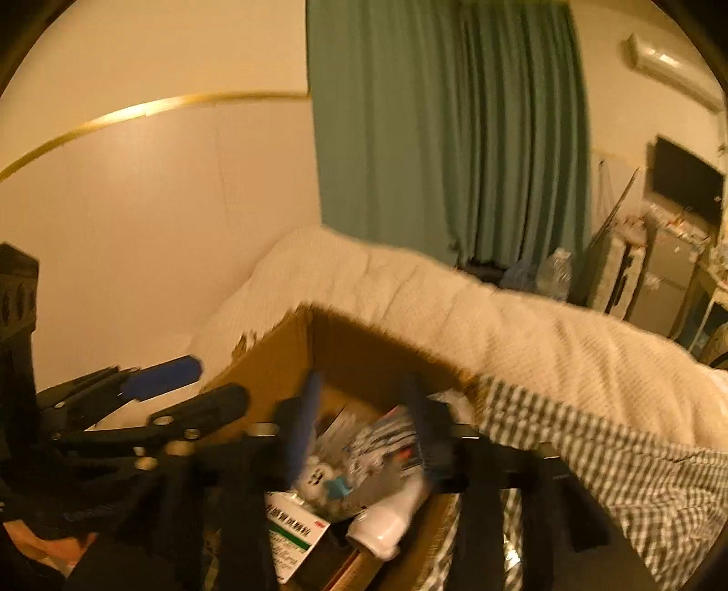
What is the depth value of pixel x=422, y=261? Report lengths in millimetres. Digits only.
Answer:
657
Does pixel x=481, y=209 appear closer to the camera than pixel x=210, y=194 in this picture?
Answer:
no
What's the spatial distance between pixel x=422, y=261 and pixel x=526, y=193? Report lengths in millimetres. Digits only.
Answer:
1679
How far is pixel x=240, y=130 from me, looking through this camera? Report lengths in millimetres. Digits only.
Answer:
568
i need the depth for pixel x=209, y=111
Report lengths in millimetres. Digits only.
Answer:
482
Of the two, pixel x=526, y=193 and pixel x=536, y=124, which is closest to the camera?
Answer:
pixel x=536, y=124
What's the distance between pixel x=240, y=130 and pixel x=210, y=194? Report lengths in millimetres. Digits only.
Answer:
188
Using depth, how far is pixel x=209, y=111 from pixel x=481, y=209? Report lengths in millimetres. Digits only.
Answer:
2032
